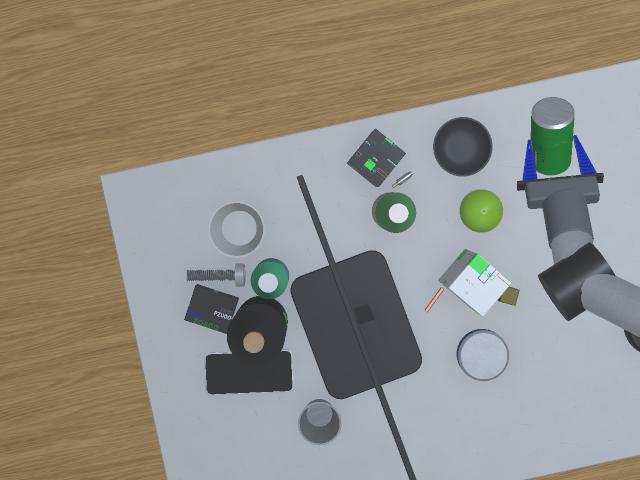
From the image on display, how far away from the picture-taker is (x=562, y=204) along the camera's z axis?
1986mm

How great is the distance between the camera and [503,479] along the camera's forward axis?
225.5cm

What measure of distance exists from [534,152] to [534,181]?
0.268ft

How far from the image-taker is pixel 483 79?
9.725ft

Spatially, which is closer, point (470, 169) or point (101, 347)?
point (470, 169)

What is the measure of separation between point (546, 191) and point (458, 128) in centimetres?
25.6

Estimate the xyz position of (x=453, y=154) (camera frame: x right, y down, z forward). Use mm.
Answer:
(224, -143, 2230)

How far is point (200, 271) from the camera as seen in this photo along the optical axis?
87.21 inches

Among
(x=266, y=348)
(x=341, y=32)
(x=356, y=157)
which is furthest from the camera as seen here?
(x=341, y=32)

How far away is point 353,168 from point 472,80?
33.11 inches

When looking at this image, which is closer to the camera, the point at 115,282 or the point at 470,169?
the point at 470,169

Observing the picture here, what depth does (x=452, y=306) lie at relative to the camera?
88.33 inches

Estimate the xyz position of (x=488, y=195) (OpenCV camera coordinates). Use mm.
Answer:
(276, -73, 2181)

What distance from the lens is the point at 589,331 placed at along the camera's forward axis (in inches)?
88.44

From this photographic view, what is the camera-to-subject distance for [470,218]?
2179 mm

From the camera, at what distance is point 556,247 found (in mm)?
1959

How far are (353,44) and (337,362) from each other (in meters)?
0.967
